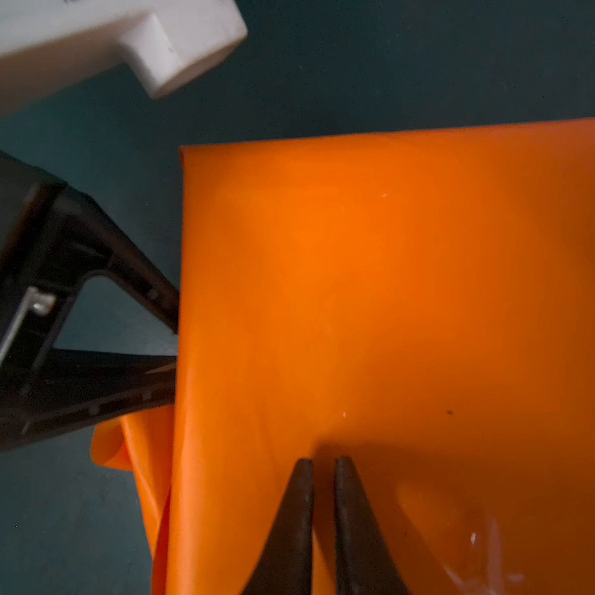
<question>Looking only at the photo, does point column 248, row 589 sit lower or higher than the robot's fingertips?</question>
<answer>lower</answer>
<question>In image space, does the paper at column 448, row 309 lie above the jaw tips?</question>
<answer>yes</answer>
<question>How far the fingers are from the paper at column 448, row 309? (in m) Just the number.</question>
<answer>0.06</answer>
